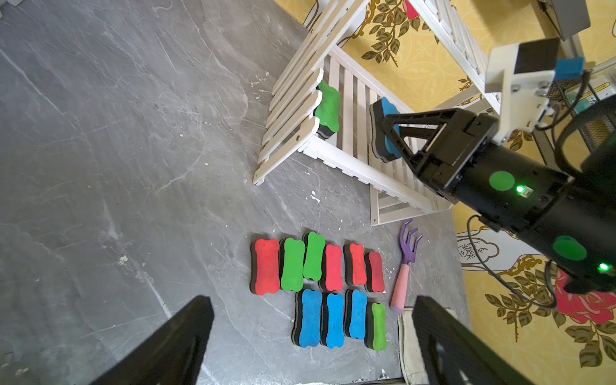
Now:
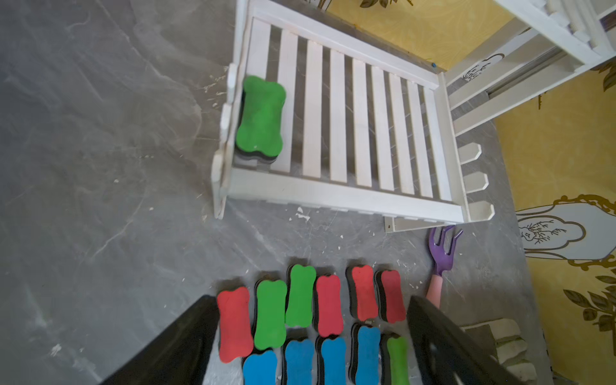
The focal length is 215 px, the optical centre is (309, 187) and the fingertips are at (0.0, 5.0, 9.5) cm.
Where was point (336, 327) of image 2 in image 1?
[338, 285]
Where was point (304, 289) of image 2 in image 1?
[317, 252]
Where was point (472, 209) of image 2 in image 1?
[438, 202]
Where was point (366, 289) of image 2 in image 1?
[359, 262]
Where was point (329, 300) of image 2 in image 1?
[334, 263]
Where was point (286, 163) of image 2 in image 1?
[334, 142]
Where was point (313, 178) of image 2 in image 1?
[350, 155]
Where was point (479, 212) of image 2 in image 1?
[443, 204]
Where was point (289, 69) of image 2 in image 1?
[335, 83]
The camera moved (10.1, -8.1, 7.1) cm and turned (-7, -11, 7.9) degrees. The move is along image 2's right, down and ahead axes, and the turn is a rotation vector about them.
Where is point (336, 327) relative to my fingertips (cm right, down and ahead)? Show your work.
Match in image 1: (338, 285)
Lens distortion: small
Corrected for the turn = (338, 285) rotated by (7, 11, -7.9) degrees = (391, 251)
Parallax in y = 251 - 327 = -76 px
Pixels from centre = 251 - 187 = 64 px
Depth = (focal length · move down - pixels from centre · move ahead) / parallax = (215 · (-8.1) - 64 · 7.1) / (-76) = (-1741.5 - 454.4) / (-76) = -2195.9 / (-76) = 28.9 cm
Right of the camera ≈ 3.6 cm
Down from the camera ≈ 17.7 cm
From the fingertips = (right, down, depth) - fingertips = (3.6, 17.7, 28.9) - (0.0, 5.0, 9.5) = (3.6, 12.7, 19.4) cm
Would the fingertips close on that exact spot? no
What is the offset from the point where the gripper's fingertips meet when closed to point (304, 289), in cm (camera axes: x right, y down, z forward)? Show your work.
Match in image 1: (317, 252)
Lens distortion: small
Corrected for the turn = (317, 252) rotated by (7, 11, -7.9) degrees = (365, 221)
Parallax in y = 221 - 289 = -68 px
Pixels from centre = 221 - 187 = 34 px
Depth = (focal length · move down - pixels from centre · move ahead) / parallax = (215 · (-8.1) - 34 · 7.1) / (-68) = (-1741.5 - 241.4) / (-68) = -1982.9 / (-68) = 29.2 cm
Right of the camera ≈ -0.6 cm
Down from the camera ≈ 13.1 cm
From the fingertips = (right, down, depth) - fingertips = (-0.6, 13.1, 29.2) - (0.0, 5.0, 9.5) = (-0.6, 8.1, 19.7) cm
Would the fingertips close on that exact spot? no
